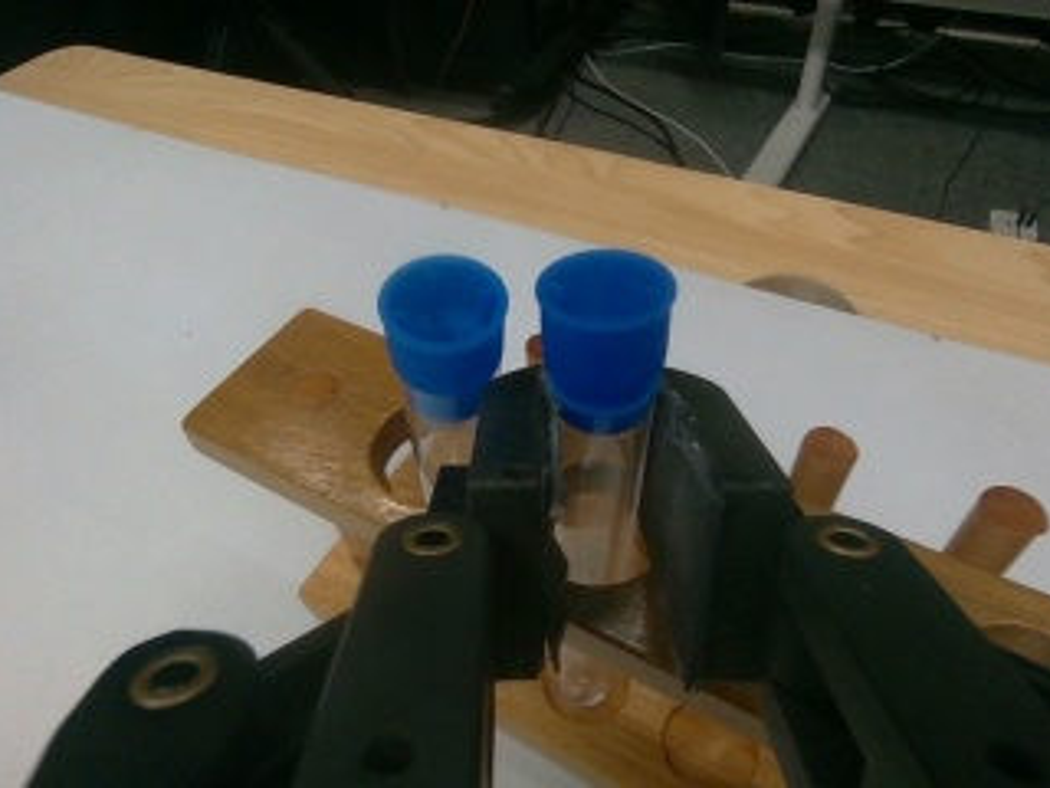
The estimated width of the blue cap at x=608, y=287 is 1.2 cm.
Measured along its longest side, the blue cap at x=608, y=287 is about 1.9 cm.
